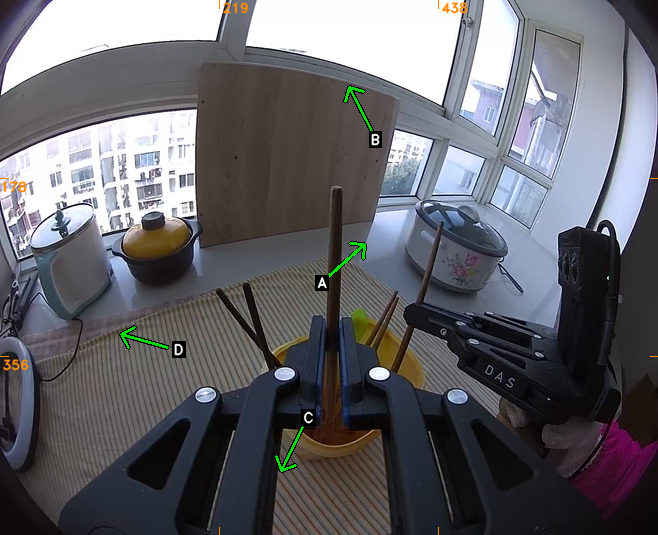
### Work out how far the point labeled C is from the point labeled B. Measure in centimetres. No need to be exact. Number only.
76

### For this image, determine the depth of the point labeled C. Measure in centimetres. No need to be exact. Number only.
22

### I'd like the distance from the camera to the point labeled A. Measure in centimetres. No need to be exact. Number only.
71

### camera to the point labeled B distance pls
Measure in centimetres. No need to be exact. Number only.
53

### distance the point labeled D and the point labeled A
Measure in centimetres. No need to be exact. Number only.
62

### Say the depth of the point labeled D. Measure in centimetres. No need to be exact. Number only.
30

